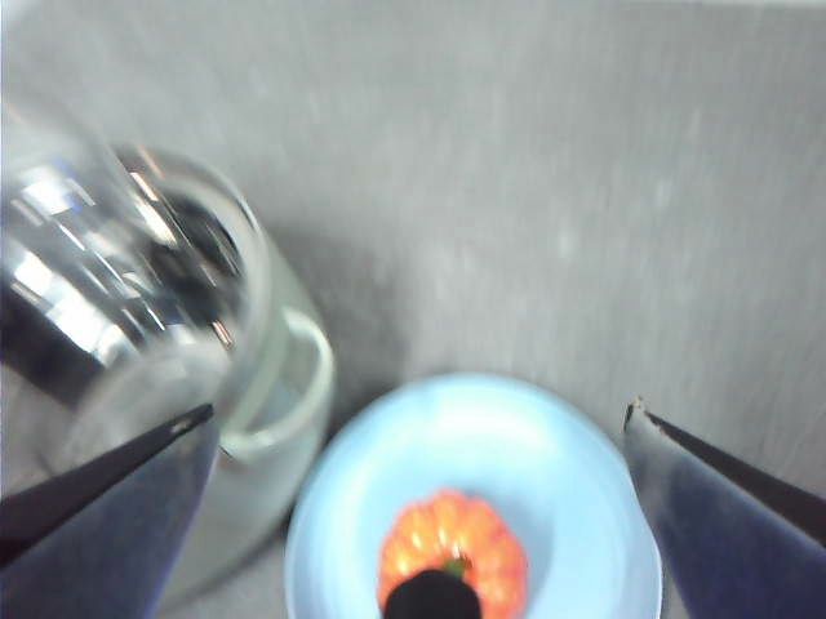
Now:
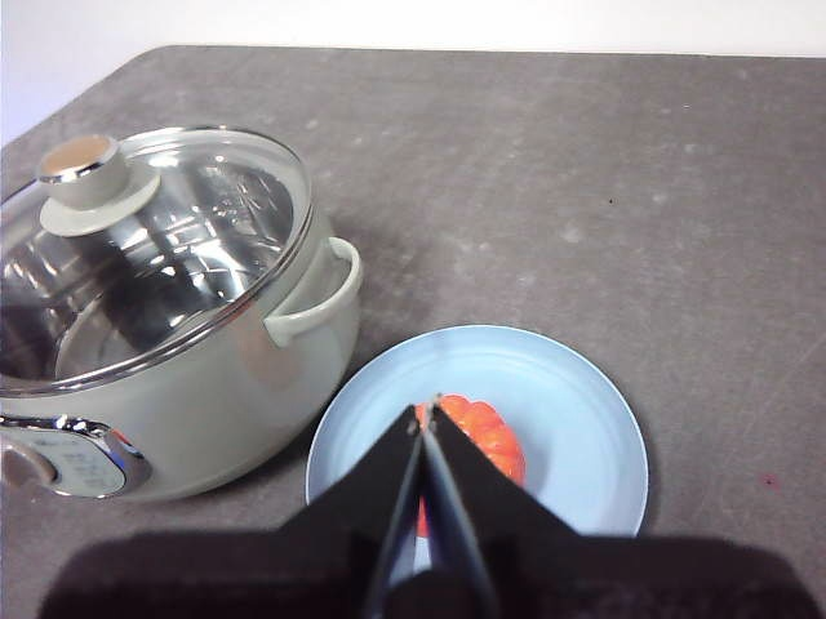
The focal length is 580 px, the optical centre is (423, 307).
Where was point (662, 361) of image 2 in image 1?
[671, 411]
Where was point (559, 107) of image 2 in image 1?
[545, 65]
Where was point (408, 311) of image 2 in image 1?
[385, 346]
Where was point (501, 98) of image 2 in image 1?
[477, 50]
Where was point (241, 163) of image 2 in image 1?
[174, 192]
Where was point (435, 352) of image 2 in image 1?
[421, 406]
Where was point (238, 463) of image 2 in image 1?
[205, 572]
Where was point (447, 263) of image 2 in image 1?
[426, 279]
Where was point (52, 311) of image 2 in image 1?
out of view
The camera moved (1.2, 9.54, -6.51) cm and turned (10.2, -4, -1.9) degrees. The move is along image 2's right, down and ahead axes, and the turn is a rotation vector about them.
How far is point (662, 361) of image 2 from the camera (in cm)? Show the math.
Same point in image 1: (671, 411)
Lens distortion: small
Without the rotation = (671, 411) rotated by (-10.2, 4, 1.9) degrees = (729, 538)
Parallax in y = 538 − 361 = 177 px
Pixels from centre = 538 − 307 = 231 px
Depth = (focal length × move down − pixels from centre × move ahead) / parallax = (580 × 9.54 − 231 × (-6.51)) / 177 = (5533.2 − (-1503.81)) / 177 = 7037.01 / 177 = 39.8 cm
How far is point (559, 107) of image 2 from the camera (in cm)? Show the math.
Same point in image 1: (545, 65)
Lens distortion: small
Without the rotation = (545, 65) rotated by (-10.2, 4, 1.9) degrees = (586, 181)
Parallax in y = 181 − 107 = 74 px
Pixels from centre = 181 − 307 = -126 px
Depth = (focal length × move down − pixels from centre × move ahead) / parallax = (580 × 9.54 − (-126) × (-6.51)) / 74 = (5533.2 − 820.26) / 74 = 4712.94 / 74 = 63.7 cm
